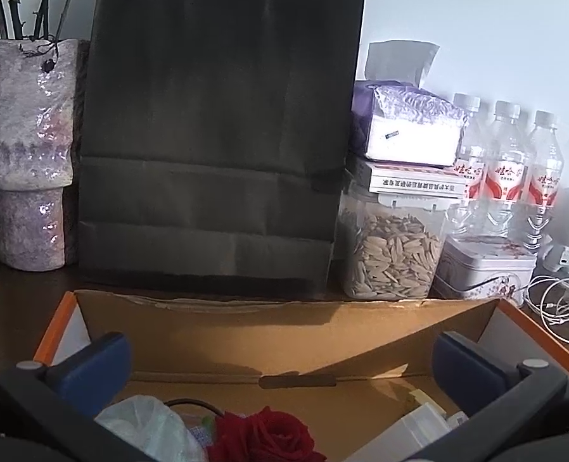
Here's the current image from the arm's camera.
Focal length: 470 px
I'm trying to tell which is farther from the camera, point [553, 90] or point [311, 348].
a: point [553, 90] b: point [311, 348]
a: point [553, 90]
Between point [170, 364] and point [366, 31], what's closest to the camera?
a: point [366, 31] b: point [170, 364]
b: point [170, 364]
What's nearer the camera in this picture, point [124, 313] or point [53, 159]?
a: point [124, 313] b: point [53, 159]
a: point [124, 313]
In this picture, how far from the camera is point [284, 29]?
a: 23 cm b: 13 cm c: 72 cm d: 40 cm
d: 40 cm
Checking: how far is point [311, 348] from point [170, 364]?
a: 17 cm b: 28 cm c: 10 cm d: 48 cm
c: 10 cm
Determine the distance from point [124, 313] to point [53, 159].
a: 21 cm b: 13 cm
a: 21 cm
